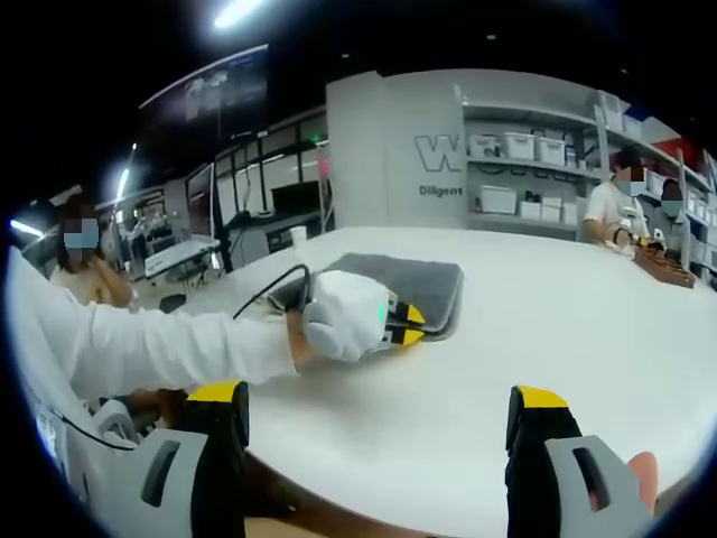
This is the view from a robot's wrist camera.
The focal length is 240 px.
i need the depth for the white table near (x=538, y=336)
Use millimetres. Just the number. 310
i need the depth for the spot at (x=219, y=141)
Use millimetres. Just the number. 525
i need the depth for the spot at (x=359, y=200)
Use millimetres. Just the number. 2912
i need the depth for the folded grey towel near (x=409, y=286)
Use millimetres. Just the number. 512
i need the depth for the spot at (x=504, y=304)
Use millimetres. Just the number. 421
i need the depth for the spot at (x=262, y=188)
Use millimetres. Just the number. 4018
